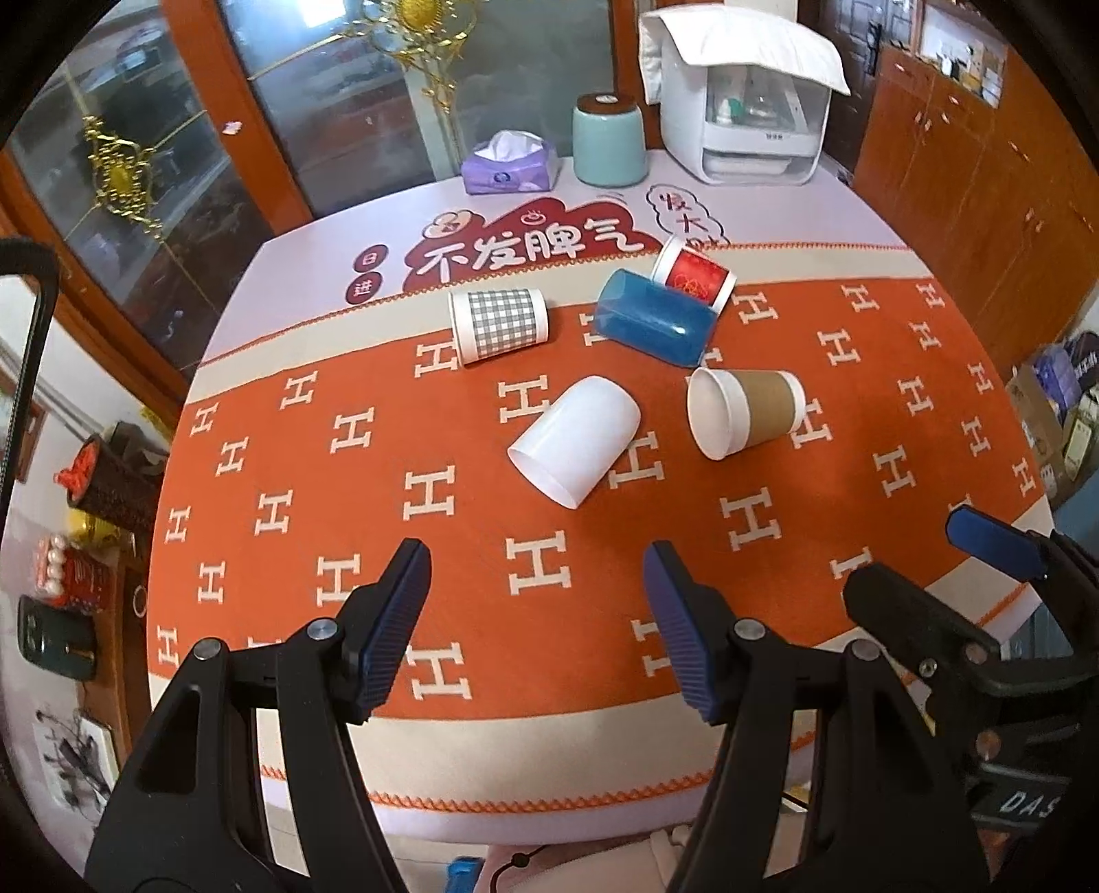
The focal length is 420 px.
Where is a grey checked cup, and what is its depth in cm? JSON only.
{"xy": [499, 325], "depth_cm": 37.5}
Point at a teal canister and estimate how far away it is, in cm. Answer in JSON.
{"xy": [610, 139], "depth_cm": 49.2}
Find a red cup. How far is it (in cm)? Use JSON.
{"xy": [692, 275], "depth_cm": 37.6}
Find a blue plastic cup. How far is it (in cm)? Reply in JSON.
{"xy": [654, 325], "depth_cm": 35.8}
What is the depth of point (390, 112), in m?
0.551
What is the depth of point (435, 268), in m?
0.513
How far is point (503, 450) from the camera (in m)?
0.370
